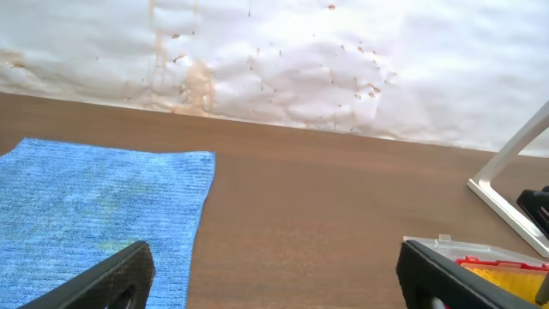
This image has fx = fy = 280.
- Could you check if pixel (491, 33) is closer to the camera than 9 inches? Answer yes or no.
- No
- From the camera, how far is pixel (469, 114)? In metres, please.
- The camera is 0.628 metres from pixel (469, 114).
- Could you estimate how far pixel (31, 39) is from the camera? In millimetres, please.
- About 565 millimetres from the camera.
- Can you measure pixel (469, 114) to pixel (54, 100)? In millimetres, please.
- That's roughly 923 millimetres.
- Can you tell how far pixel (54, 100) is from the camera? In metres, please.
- Somewhere near 0.598 metres.
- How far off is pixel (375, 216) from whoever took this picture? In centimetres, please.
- Approximately 40.0 centimetres.
